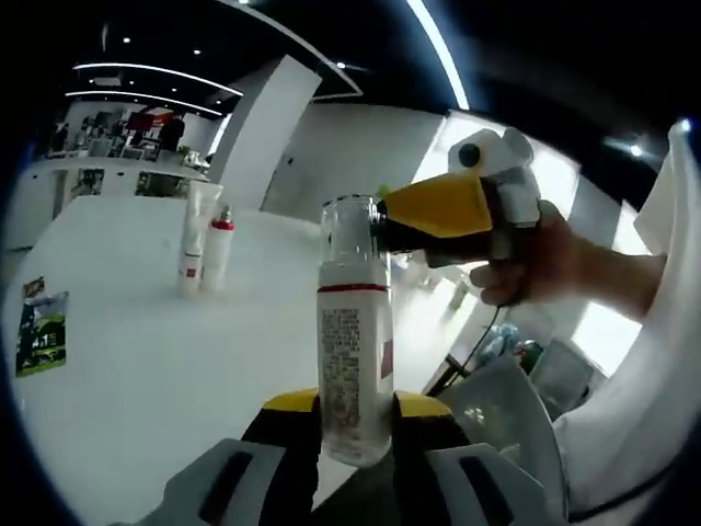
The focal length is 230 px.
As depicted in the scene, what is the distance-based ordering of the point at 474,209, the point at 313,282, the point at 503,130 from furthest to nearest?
the point at 503,130
the point at 313,282
the point at 474,209

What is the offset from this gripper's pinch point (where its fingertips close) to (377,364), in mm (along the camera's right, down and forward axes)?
(10, -18, -32)

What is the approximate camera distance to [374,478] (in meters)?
0.185

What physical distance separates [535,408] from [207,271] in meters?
0.509

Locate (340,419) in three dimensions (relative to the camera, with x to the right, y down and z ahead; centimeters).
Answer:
(-0.8, 5.8, 9.0)

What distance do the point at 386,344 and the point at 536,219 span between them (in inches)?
4.10

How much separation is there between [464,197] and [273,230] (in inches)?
38.54

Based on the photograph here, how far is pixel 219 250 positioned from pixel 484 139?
39.5 centimetres

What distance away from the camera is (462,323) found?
0.858 m

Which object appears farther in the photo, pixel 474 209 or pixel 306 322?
pixel 306 322

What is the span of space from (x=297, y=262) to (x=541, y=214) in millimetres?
663

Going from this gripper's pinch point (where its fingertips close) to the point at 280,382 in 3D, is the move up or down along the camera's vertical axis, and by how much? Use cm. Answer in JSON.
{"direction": "down", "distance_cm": 7.3}

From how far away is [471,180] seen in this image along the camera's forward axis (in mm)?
79

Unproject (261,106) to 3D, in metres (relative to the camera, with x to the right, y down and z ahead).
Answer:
(-1.106, -2.042, 1.861)

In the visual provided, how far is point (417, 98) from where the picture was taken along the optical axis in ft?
7.174

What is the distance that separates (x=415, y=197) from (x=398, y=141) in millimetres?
2911

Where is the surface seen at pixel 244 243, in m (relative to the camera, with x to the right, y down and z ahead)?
(-0.355, -0.135, 0.652)

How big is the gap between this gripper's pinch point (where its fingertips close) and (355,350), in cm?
4.1

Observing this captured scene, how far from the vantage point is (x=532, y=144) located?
5.415 feet

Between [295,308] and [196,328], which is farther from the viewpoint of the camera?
[295,308]

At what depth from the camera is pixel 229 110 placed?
3747 mm

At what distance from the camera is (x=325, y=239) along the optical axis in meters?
0.105

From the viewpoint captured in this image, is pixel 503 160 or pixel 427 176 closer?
pixel 503 160

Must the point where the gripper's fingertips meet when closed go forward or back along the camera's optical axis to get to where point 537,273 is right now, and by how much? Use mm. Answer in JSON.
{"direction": "forward", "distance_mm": 27}

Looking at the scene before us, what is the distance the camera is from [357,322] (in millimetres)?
93

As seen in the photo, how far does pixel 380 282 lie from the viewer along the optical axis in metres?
0.098

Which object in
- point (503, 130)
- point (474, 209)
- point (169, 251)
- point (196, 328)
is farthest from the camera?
point (503, 130)
